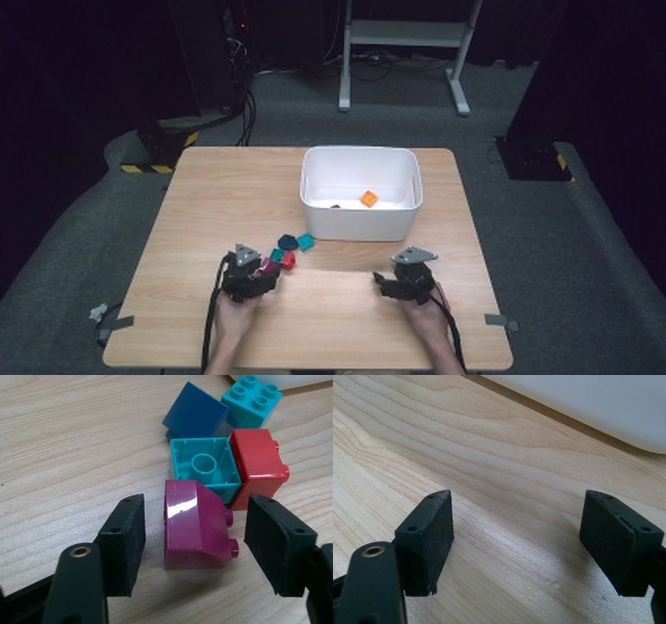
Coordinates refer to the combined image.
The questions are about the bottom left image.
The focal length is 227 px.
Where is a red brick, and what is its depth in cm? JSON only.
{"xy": [257, 465], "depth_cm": 10.5}
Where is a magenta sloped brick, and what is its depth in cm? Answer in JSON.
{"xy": [195, 526], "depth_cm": 8.7}
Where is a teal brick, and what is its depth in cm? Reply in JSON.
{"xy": [206, 469], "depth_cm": 12.2}
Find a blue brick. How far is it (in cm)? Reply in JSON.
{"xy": [195, 415], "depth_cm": 13.1}
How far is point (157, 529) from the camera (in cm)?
12.0
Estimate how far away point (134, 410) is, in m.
0.16
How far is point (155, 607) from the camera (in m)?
0.10
